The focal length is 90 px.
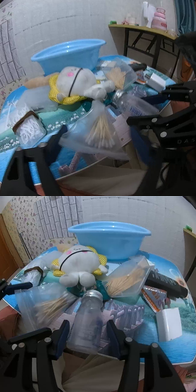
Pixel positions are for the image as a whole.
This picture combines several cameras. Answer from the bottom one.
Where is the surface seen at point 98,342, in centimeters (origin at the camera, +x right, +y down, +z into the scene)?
(0.2, 6.0, 10.4)

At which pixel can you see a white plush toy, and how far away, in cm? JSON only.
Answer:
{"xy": [78, 265], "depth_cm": 15.1}

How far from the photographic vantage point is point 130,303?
0.151 meters

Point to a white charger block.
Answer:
(169, 324)

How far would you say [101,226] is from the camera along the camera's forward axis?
0.314 meters

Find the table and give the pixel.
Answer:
(187, 316)

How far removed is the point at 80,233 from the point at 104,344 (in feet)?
0.767

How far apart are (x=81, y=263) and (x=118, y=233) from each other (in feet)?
0.317

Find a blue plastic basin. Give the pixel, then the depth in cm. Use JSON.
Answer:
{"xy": [110, 241], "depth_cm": 18.4}

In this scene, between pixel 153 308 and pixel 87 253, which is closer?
pixel 153 308

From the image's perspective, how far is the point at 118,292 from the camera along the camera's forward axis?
0.490ft

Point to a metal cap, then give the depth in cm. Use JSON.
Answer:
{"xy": [93, 294], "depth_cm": 13.6}

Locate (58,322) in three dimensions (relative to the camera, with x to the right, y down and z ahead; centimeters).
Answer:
(-6.2, 4.5, 13.2)

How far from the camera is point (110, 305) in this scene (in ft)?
0.493

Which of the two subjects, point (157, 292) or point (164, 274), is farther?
point (164, 274)

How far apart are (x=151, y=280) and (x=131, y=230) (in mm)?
255

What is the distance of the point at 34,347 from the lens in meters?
0.057

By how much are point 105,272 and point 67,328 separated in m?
0.117

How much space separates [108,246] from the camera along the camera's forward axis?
0.199 m

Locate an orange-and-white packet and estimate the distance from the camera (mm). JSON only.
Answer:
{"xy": [154, 298], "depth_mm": 130}

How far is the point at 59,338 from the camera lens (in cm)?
7.4

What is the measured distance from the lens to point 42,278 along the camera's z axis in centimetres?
21.2

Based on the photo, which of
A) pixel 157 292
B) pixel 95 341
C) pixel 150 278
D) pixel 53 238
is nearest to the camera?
pixel 95 341
